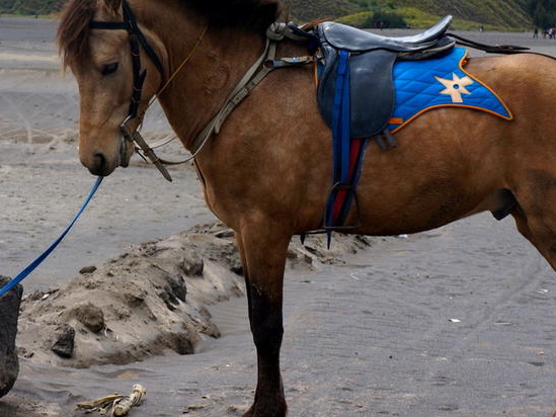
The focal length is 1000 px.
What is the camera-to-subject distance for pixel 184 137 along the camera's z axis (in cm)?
523

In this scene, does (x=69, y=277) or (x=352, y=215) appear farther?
(x=69, y=277)

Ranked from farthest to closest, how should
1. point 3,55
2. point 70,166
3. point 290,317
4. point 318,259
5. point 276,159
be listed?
point 3,55 → point 70,166 → point 318,259 → point 290,317 → point 276,159

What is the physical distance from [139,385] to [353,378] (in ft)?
4.51

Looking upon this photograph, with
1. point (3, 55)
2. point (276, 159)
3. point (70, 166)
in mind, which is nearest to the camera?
point (276, 159)

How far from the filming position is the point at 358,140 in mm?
5029

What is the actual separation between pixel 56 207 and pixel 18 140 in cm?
527

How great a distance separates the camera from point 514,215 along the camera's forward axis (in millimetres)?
5303

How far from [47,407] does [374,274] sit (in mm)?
4489

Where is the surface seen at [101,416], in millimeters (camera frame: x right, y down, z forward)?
(-976, 1153, 5533)

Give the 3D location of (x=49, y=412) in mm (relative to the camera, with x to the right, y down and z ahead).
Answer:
(-1275, 1138, 5551)

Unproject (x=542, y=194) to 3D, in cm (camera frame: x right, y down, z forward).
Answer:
(130, -7, 503)

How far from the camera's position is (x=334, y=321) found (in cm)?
777

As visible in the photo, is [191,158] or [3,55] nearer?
[191,158]

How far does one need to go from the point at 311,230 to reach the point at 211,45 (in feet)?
3.62

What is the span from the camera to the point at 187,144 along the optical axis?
5253mm

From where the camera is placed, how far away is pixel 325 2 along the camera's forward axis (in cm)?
5711

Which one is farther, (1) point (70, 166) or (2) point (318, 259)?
(1) point (70, 166)

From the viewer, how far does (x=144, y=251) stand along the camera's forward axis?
8847mm

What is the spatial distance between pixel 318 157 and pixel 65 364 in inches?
92.4

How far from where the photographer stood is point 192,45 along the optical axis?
5198 mm

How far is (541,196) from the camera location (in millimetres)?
5027

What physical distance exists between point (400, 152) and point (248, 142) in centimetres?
76
